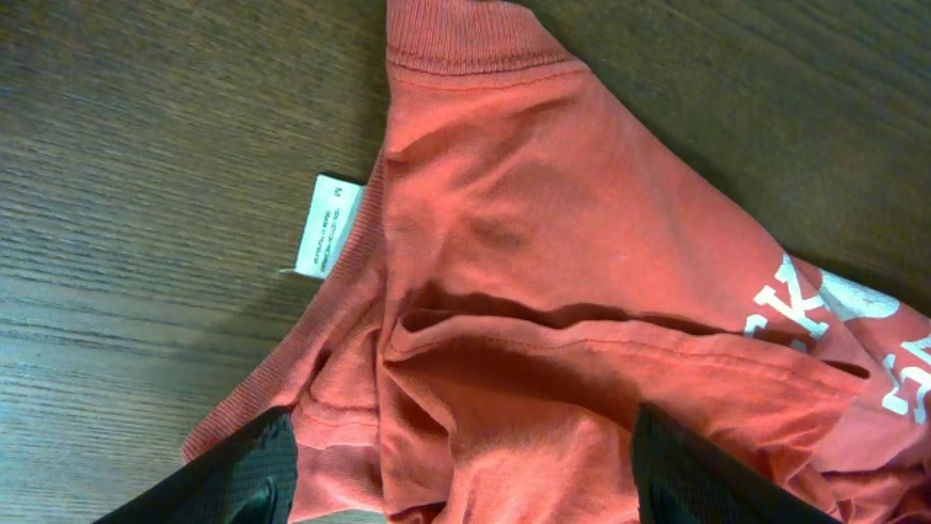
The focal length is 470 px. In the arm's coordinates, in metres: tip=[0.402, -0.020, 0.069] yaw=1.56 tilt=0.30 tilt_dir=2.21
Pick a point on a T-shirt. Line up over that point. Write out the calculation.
T-shirt: pixel (557, 288)
Where the gripper would land: (419, 318)
Error right in the picture ≈ 0.049 m
Error up in the picture ≈ 0.006 m
Picture right, in the arm's axes = (cos(yaw), sin(yaw)) = (cos(1.56), sin(1.56)) = (0.011, 1.000)
Picture up, in the arm's axes = (-sin(yaw), cos(yaw)) = (-1.000, 0.011)
Move = error right × picture right + error up × picture up = 0.049 × (0.011, 1.000) + 0.006 × (-1.000, 0.011) = (-0.005, 0.049) m
New position = tip + move = (0.402, -0.020) + (-0.005, 0.049) = (0.397, 0.029) m
Length of the move = √((-0.005)² + 0.049²) = 0.049 m
Lined up to begin with (within 0.02 m)? 0.049 ≥ 0.02, so no
